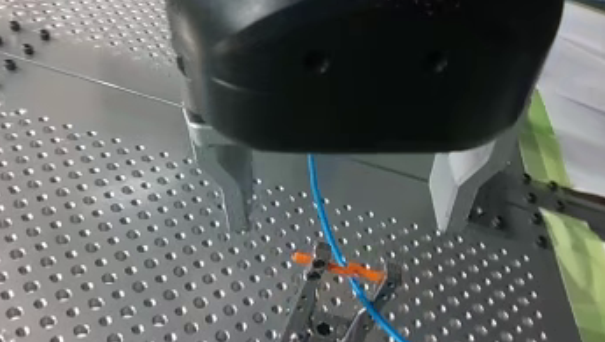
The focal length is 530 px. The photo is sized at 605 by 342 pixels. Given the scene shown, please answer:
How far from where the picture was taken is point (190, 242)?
381 millimetres

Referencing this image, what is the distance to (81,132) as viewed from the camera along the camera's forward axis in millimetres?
438

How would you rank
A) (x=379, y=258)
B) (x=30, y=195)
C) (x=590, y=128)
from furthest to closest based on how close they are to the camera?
(x=590, y=128), (x=379, y=258), (x=30, y=195)

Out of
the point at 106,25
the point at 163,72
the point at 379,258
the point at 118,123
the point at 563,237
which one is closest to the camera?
the point at 379,258

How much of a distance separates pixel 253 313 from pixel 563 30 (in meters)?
0.816

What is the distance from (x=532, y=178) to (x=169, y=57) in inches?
15.49

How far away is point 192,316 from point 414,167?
0.271 m

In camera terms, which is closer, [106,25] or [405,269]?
[405,269]

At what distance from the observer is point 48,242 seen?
1.157ft

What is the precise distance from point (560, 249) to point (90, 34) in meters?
0.496

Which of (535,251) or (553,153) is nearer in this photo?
(535,251)

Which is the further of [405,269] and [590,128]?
[590,128]

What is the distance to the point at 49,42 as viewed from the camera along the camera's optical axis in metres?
0.519

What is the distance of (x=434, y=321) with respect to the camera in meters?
0.381

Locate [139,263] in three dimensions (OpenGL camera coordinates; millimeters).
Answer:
(-110, -63, -357)

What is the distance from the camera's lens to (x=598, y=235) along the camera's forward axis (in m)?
0.508

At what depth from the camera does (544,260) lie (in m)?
0.460

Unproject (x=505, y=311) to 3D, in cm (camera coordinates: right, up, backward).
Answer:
(15.6, -10.8, -40.6)

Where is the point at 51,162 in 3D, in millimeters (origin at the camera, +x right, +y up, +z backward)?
(-189, 6, -406)

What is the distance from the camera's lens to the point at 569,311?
1.383 feet

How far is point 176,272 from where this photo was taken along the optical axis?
0.363 meters

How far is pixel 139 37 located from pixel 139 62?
4.7 centimetres

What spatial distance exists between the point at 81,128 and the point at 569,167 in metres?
0.495
